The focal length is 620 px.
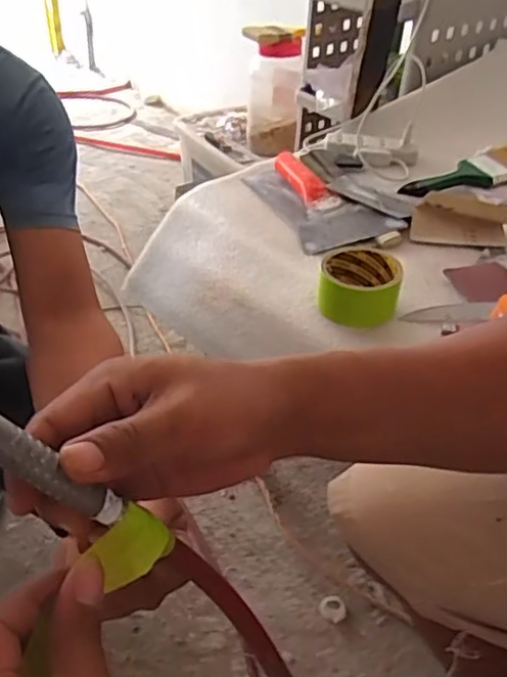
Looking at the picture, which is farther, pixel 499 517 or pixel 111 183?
pixel 111 183

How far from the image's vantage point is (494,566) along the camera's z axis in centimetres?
42.6

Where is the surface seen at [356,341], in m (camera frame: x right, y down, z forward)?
(0.111, 0.004, 0.689)

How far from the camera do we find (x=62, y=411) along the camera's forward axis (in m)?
0.276

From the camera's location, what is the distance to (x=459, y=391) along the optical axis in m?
0.355

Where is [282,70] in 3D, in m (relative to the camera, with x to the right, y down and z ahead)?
(0.072, -0.691, 1.691)

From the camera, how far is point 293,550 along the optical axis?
102.2cm

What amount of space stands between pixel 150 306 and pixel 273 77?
104.3 centimetres

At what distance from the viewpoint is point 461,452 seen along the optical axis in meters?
0.376

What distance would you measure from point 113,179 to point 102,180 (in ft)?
0.137

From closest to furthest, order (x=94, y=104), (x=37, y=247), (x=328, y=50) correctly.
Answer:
(x=37, y=247) → (x=328, y=50) → (x=94, y=104)

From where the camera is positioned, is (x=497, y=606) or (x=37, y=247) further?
(x=37, y=247)

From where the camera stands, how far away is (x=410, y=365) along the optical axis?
0.353m

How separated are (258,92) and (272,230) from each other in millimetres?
1020

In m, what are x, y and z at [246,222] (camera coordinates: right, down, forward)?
(-0.010, -0.157, 0.867)

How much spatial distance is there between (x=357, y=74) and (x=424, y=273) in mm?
433

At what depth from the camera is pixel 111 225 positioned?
1.952m

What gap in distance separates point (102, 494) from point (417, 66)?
1.091m

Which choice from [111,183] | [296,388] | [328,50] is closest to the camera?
[296,388]

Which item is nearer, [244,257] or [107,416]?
[107,416]

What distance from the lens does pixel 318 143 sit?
1.057 meters

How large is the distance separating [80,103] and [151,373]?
2.702 metres

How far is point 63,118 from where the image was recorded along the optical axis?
0.688 meters
